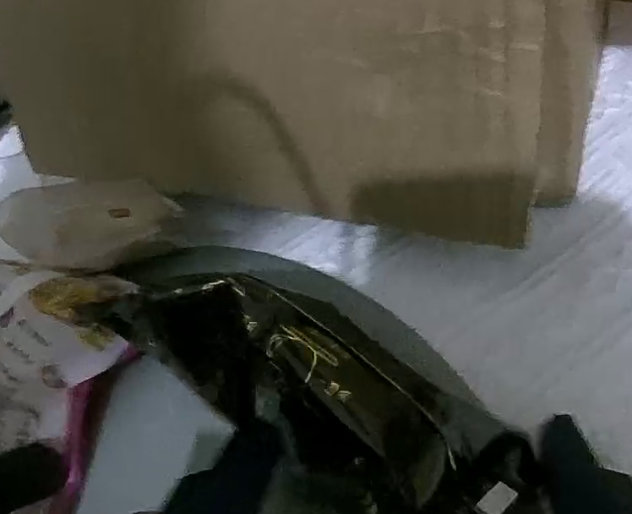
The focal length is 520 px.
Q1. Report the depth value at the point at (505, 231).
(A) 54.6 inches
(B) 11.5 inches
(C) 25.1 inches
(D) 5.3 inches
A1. D

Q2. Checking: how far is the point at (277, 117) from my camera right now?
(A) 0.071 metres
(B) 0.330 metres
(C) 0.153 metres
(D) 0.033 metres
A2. C

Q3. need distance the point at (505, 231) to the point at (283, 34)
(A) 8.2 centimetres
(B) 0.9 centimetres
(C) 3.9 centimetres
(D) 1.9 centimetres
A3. A

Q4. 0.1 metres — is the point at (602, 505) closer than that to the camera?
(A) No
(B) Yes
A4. B

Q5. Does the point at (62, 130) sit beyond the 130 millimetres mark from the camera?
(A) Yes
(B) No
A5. A

